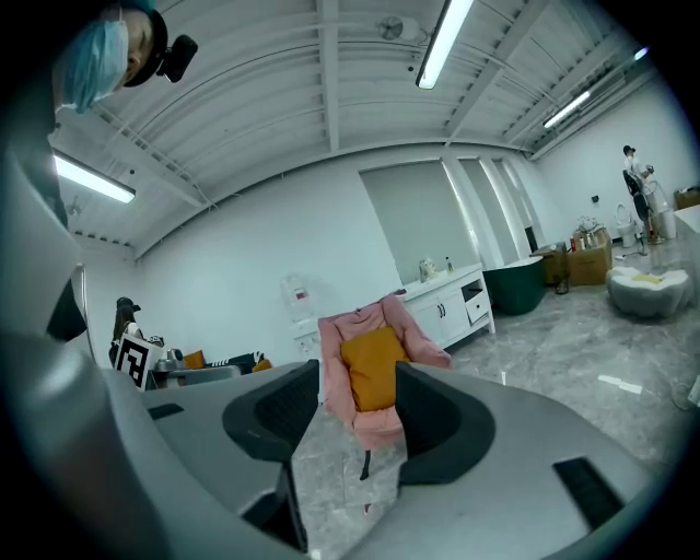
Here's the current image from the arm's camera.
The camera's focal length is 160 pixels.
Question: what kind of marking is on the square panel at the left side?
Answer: black and white fiducial-style square marker

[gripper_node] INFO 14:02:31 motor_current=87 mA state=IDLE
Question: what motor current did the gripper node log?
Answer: 87 mA

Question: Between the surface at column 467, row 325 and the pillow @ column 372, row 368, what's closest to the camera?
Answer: pillow @ column 372, row 368

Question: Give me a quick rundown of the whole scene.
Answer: A gripper's jaws are in the foreground of a large white room with a glossy grey floor and tube lights on the ceiling. A pink armchair sits straight ahead, with a white cabinet and a tub along the wall behind it and cardboard boxes further right. A person in a face mask is close by at upper left, and other people are in the background.

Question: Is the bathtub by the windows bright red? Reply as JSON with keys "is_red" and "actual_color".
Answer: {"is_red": false, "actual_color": "dark green"}

